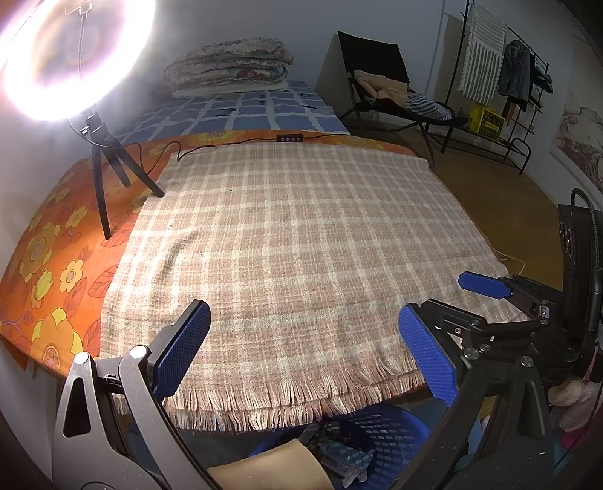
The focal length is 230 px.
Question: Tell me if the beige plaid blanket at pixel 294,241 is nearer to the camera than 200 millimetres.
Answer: no

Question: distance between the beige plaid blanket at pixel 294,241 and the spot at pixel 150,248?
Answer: about 210 millimetres

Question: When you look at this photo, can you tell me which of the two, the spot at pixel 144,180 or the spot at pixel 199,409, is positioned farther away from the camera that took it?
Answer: the spot at pixel 144,180

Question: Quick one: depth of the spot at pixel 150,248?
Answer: about 282 millimetres

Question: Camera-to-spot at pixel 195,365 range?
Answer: about 193 millimetres

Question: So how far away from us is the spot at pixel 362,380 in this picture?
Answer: about 201 millimetres

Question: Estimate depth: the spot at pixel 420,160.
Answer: about 559 millimetres

